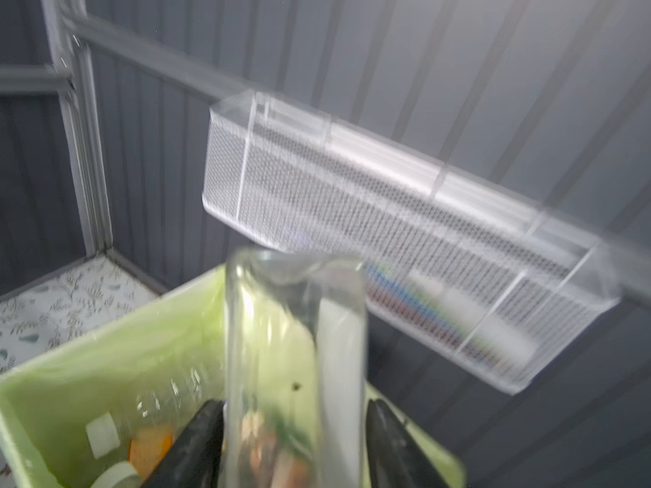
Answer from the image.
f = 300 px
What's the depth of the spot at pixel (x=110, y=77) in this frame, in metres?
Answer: Around 0.513 m.
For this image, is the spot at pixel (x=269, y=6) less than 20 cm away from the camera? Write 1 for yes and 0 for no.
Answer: 0
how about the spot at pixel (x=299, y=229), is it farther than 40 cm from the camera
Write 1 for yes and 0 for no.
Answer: 0
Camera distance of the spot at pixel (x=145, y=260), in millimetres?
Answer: About 709 mm.
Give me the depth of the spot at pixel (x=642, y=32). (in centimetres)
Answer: 26.1 cm.
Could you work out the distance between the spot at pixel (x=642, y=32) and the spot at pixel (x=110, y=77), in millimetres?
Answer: I get 699 mm.
